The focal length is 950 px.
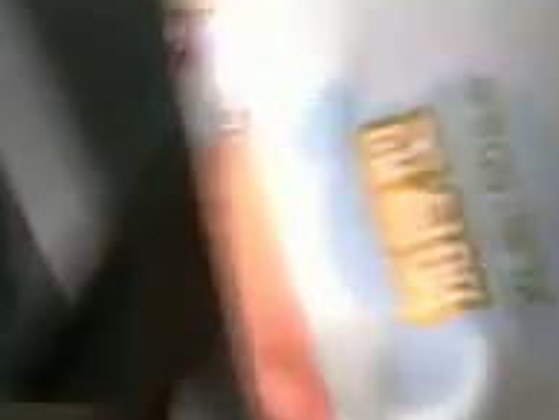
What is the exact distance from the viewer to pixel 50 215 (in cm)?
19.1

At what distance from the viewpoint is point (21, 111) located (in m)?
0.20

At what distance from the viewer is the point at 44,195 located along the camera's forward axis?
7.57 inches

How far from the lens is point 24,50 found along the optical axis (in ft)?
0.66

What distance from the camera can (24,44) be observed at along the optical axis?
20.0cm

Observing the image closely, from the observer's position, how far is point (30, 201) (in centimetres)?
19.2

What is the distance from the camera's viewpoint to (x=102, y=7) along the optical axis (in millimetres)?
200

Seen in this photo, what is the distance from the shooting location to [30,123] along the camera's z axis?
19.6 centimetres

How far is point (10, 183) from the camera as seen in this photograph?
0.19 metres
